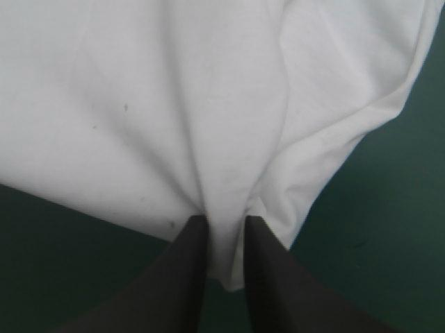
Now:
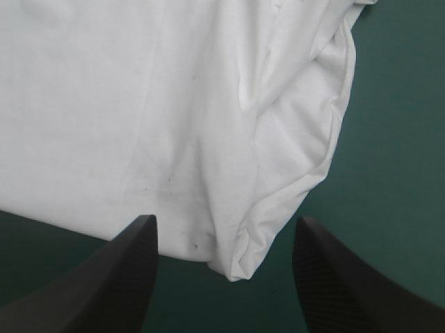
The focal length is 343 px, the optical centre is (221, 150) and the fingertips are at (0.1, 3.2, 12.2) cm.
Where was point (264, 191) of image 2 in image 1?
[293, 133]
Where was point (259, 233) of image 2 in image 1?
[283, 202]
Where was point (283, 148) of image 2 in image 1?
[329, 60]
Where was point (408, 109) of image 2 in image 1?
out of view
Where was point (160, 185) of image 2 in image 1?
[113, 118]
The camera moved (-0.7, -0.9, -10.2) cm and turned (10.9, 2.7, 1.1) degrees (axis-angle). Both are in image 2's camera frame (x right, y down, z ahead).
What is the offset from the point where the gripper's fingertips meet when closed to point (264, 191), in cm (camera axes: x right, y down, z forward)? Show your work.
Same point in image 1: (293, 133)
Lens distortion: small
Without the rotation = (293, 133) rotated by (-10.9, -2.7, -1.1) degrees = (277, 197)
Parallax in x = 277 - 264 = 13 px
Pixels from centre = 277 - 221 = 56 px
Depth = (focal length · move right - pixels from centre · move ahead) / parallax = (343 · (-0.7) - 56 · (-10.2)) / 13 = (-240.1 - (-571.2)) / 13 = 331.1 / 13 = 25.5 cm
Right of the camera = (x - centre x) · depth / focal length = (264 - 221) · 25.5 / 343 = 3.2 cm
Down from the camera = (y - centre y) · depth / focal length = (191 - 150) · 25.5 / 343 = 3.0 cm
From the fingertips = (right, down, depth) - fingertips = (3.2, 3.0, 25.5) - (0.1, 3.2, 12.2) = (3.1, -0.2, 13.3) cm
Between the fingers? no
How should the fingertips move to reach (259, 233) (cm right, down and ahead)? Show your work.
Same point in image 1: (283, 202)
Lens distortion: small
Without the rotation = (283, 202) rotated by (-10.9, -2.7, -1.1) degrees = (271, 270)
Parallax in y = 270 - 233 = 37 px
Pixels from centre = 270 - 150 = 120 px
Depth = (focal length · move down - pixels from centre · move ahead) / parallax = (343 · (-0.9) - 120 · (-10.2)) / 37 = (-308.7 - (-1224)) / 37 = 915.3 / 37 = 24.7 cm
Right of the camera = (x - centre x) · depth / focal length = (259 - 221) · 24.7 / 343 = 2.7 cm
Down from the camera = (y - centre y) · depth / focal length = (233 - 150) · 24.7 / 343 = 6.0 cm
From the fingertips = (right, down, depth) - fingertips = (2.7, 6.0, 24.7) - (0.1, 3.2, 12.2) = (2.6, 2.8, 12.5) cm
Between the fingers? no
